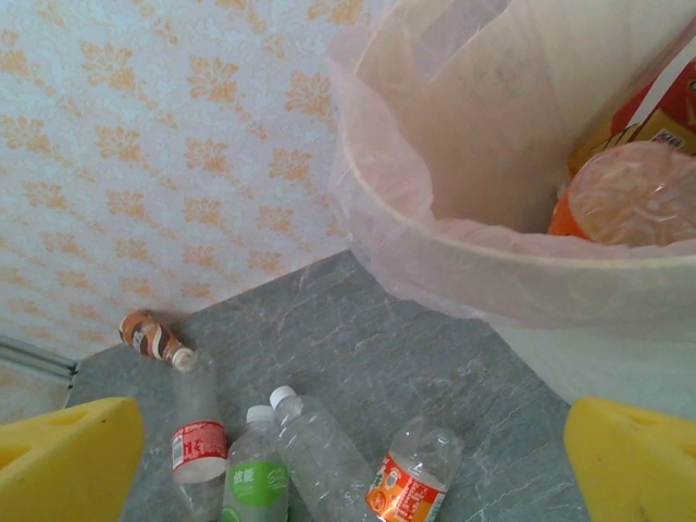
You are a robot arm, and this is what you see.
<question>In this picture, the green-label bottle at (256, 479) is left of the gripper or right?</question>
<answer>left</answer>
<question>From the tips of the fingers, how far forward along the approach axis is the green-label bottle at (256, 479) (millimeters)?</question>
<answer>215</answer>
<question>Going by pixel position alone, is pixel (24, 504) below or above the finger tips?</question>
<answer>below</answer>
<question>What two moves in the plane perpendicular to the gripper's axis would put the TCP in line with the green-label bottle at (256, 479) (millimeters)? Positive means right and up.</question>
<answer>(-97, -313)</answer>
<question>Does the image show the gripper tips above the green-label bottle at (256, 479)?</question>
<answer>yes</answer>
